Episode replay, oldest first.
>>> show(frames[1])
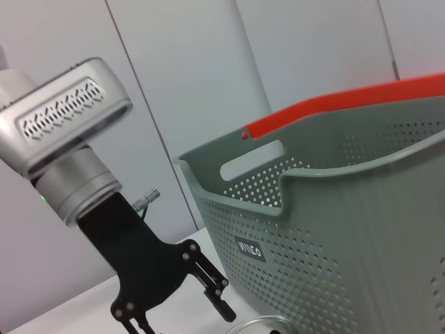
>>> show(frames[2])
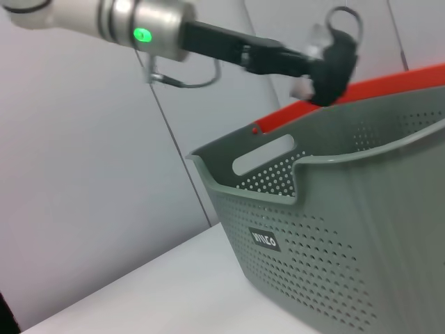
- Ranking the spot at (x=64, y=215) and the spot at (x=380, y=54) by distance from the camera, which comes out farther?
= spot at (x=64, y=215)
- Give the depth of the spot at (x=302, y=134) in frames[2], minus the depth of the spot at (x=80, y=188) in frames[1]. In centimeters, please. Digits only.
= 28.7
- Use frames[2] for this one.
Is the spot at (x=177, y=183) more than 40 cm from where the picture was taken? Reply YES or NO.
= YES
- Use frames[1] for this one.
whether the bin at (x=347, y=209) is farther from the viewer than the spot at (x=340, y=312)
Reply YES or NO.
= NO
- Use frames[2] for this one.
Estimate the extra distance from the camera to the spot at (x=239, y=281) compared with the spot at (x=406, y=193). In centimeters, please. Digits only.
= 30.7
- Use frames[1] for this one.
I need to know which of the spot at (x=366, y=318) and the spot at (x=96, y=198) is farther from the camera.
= spot at (x=96, y=198)
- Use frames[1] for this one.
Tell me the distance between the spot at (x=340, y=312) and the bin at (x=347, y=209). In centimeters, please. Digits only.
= 9.9
